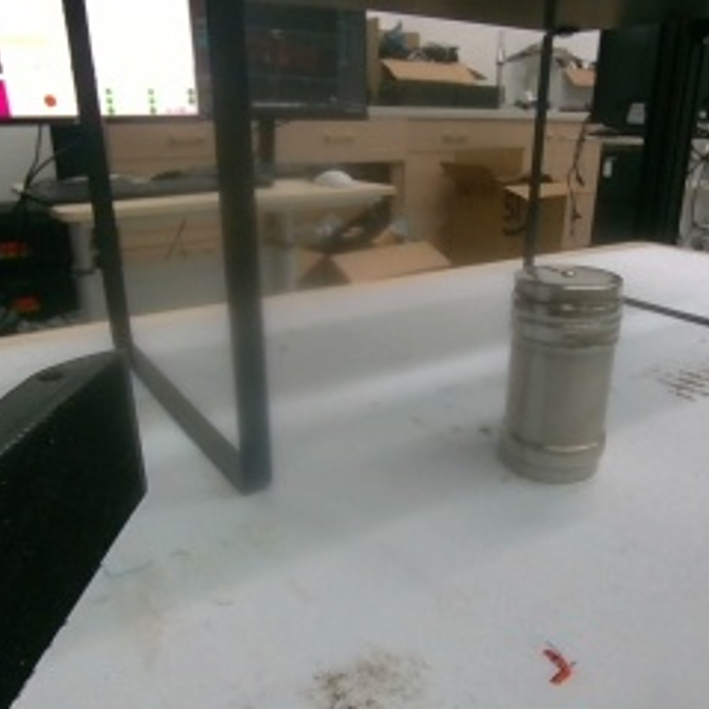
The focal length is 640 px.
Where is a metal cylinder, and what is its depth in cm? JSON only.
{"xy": [565, 302], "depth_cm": 22.9}
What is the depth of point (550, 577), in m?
0.203
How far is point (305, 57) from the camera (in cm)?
177.1
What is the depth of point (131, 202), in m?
1.309
